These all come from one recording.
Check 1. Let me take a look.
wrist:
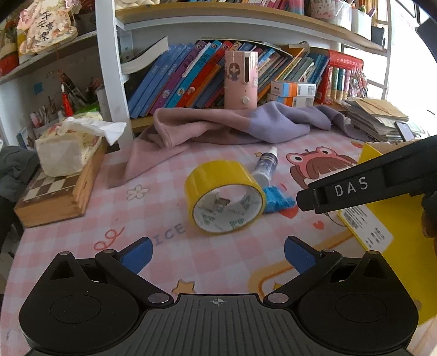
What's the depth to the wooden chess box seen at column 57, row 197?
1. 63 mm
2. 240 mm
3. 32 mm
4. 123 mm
2
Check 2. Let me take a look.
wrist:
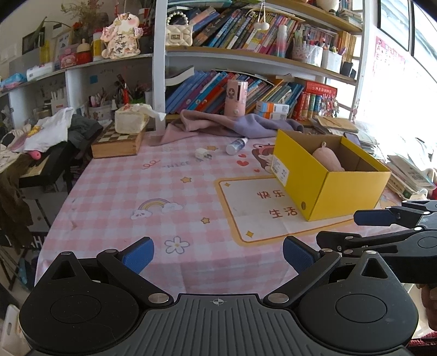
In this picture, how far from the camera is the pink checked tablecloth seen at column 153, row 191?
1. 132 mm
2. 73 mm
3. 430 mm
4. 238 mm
3
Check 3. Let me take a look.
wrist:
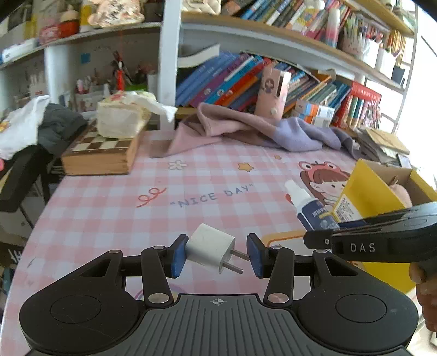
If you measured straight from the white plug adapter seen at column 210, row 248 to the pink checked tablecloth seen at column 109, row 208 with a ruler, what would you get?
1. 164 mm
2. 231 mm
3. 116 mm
2
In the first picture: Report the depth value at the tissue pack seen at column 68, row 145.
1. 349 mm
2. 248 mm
2
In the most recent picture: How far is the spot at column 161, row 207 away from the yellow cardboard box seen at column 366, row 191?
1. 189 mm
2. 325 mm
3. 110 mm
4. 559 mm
2
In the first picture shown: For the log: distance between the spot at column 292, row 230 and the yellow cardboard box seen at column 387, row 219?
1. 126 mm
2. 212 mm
1
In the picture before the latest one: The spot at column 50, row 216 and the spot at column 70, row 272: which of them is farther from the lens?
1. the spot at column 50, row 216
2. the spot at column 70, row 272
1
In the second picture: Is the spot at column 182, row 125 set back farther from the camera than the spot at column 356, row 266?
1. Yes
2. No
1
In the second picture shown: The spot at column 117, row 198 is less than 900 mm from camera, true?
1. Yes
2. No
1
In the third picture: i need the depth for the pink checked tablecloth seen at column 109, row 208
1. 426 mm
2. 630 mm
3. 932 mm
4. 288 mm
4
